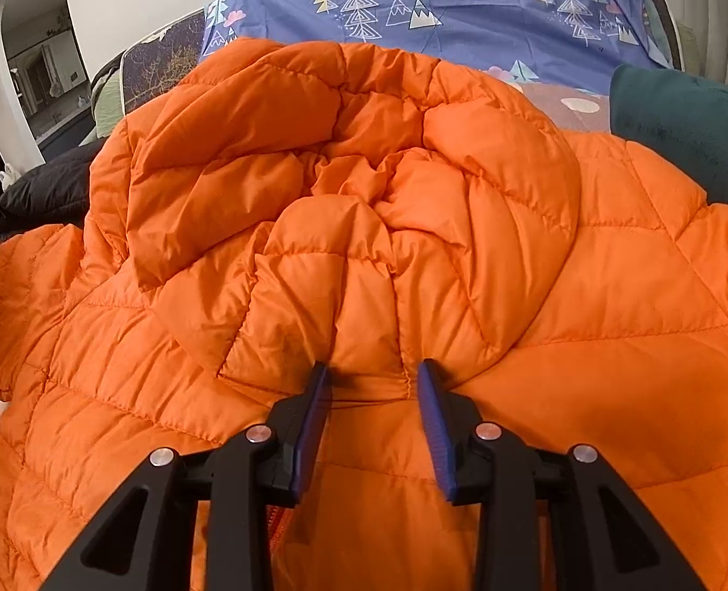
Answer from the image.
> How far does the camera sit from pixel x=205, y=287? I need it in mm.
125
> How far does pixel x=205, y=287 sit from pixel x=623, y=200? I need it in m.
0.212
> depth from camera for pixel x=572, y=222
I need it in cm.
12.7
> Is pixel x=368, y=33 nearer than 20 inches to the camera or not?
no
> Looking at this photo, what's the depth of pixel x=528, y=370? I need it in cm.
10.4
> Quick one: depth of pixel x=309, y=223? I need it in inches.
5.2
